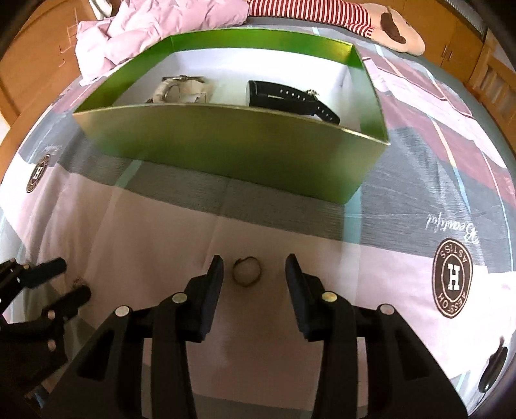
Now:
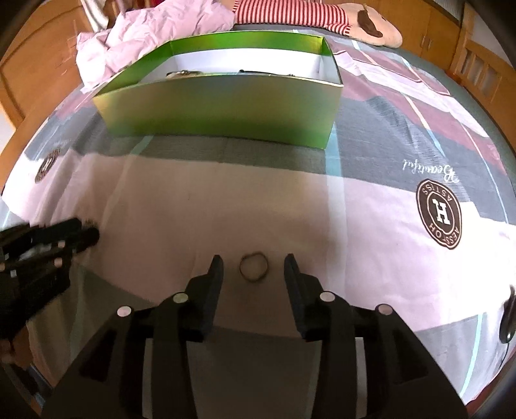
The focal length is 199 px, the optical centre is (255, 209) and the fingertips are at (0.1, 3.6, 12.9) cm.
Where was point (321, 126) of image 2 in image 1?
[347, 180]
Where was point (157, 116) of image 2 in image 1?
[148, 142]
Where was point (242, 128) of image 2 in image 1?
[248, 172]
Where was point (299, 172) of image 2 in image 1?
[311, 237]
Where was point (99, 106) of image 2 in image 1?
[82, 124]
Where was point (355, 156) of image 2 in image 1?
[377, 213]
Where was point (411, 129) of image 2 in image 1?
[441, 175]
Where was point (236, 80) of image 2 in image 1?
[247, 119]
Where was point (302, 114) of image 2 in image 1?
[324, 164]
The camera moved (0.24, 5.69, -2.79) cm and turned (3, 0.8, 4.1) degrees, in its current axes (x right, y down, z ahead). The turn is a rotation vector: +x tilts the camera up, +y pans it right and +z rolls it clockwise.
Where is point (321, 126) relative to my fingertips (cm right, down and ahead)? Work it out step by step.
In image 1: (347, 180)
Lens distortion: too large to triangulate
Depth by eye ≈ 15.6 cm
Right of the camera ≈ 5.8 cm
Down from the camera ≈ -7.2 cm
From the fingertips = (right, down, depth) − fingertips = (5.8, -7.2, 15.6) − (0.1, 3.6, 12.9) = (5.7, -10.8, 2.7) cm
Between the fingers? no
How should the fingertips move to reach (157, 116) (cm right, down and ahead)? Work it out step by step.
In image 1: (148, 142)
Lens distortion: too large to triangulate
Depth by eye ≈ 17.7 cm
Right of the camera ≈ -10.4 cm
Down from the camera ≈ -10.0 cm
From the fingertips = (right, down, depth) − fingertips = (-10.4, -10.0, 17.7) − (0.1, 3.6, 12.9) = (-10.5, -13.6, 4.8) cm
Between the fingers? no
